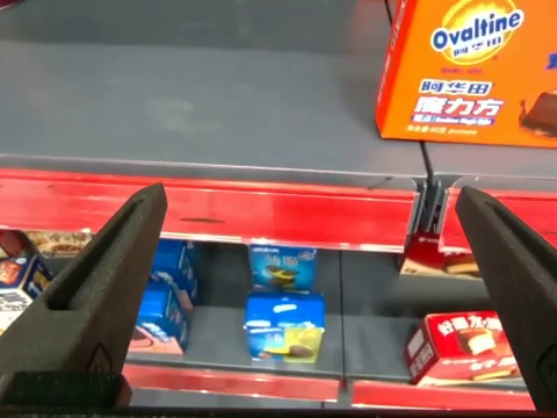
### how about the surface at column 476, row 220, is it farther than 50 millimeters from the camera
Yep.

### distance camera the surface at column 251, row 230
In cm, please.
24.0 centimeters, roughly.

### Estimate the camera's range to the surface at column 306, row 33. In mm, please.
It's 326 millimeters away.

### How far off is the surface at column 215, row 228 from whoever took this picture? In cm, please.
The depth is 24.1 centimeters.

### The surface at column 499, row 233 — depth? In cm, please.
I'd estimate 9.7 centimeters.

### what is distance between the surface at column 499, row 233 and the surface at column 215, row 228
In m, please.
I'd say 0.174 meters.

